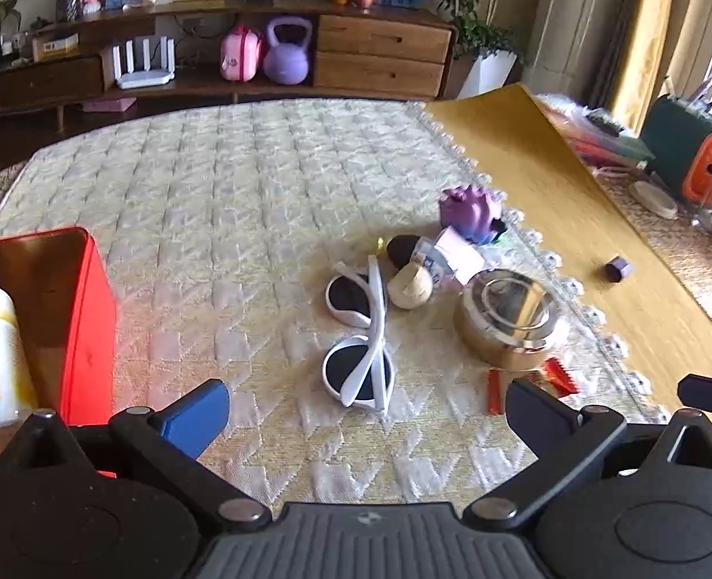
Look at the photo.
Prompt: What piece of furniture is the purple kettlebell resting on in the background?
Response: The wooden sideboard

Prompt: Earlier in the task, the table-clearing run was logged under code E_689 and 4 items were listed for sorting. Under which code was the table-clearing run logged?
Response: E_689

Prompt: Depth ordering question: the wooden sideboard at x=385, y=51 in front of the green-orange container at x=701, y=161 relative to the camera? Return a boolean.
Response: false

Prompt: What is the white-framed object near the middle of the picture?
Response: It is a pair of sunglasses with dark lenses.

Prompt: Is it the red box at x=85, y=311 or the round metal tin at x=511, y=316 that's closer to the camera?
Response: the red box

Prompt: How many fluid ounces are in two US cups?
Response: 16 fluid ounces

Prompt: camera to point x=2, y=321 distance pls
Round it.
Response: 19 cm

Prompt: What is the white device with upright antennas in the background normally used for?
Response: Providing a Wi-Fi network

